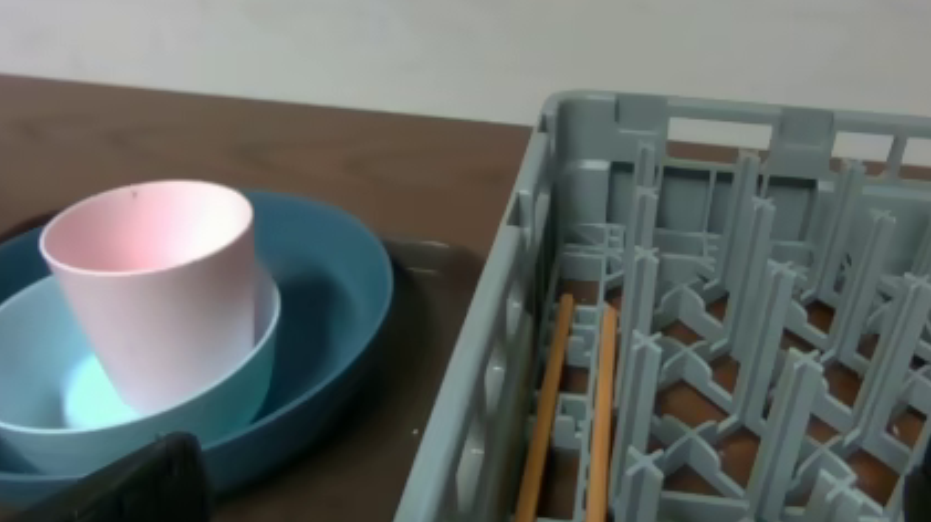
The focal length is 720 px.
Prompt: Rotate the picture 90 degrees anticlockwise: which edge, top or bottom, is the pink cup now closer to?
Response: bottom

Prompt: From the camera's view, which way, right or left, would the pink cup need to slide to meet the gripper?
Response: right

